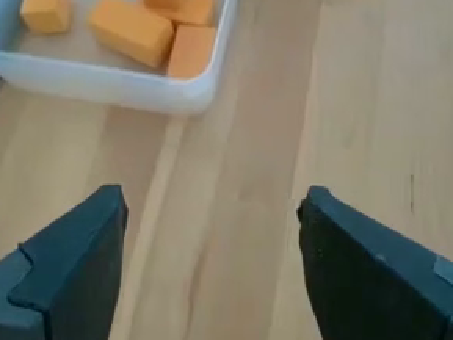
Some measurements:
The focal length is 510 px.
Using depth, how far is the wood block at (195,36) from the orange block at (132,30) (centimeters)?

4.8 cm

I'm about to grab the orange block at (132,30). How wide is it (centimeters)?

3.8 cm

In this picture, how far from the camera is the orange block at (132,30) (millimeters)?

389 mm

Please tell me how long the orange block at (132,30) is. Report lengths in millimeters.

68 mm

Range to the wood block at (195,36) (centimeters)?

39.0 cm

